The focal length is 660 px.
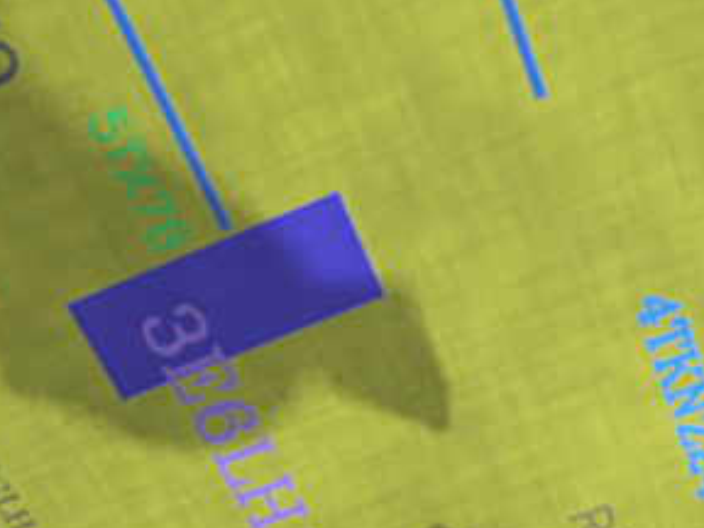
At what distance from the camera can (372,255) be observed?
19.5 centimetres

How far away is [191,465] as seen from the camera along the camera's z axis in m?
0.219

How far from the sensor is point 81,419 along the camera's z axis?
8.52 inches

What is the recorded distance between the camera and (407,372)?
205 millimetres

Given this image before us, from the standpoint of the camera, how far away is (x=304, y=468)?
0.712 ft

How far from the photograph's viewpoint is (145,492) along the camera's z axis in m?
0.223

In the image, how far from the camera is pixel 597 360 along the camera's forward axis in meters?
0.200

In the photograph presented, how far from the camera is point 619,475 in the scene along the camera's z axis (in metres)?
0.211
